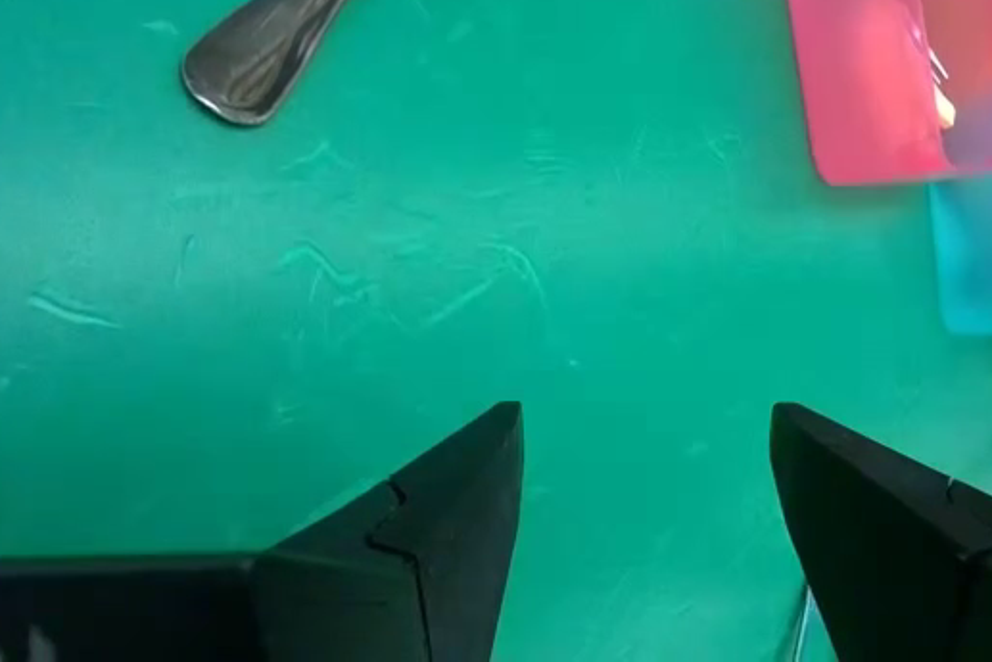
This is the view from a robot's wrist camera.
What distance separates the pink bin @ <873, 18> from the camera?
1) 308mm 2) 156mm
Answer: 1
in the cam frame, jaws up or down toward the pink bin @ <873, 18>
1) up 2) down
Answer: 1
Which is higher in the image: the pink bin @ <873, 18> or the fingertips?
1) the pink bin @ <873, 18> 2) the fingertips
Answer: 1
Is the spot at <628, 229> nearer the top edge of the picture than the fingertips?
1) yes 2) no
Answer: 1
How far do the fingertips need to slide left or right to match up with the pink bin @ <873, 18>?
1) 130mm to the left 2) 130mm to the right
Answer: 2
